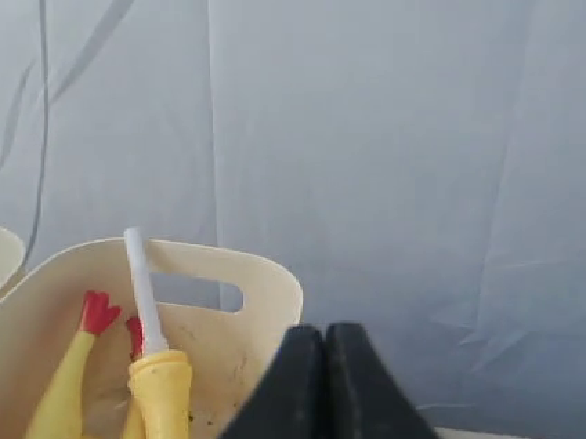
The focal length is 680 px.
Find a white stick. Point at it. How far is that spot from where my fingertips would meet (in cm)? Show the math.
Where the fingertips would meet: at (321, 372), depth ≈ 12.0 cm
White stick: at (152, 337), depth ≈ 45.2 cm
Ahead = object depth - fingertip depth = 45.2 - 12.0 = 33.2 cm
Right of the fingertips ≈ -11.3 cm
Down from the fingertips ≈ 6.5 cm
Straight-line distance = √(ahead² + right² + down²) = √(33.2² + (-11.3)² + 6.5²) = 35.7 cm
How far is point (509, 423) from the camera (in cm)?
69.6
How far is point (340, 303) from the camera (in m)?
0.653
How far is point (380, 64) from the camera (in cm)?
53.1
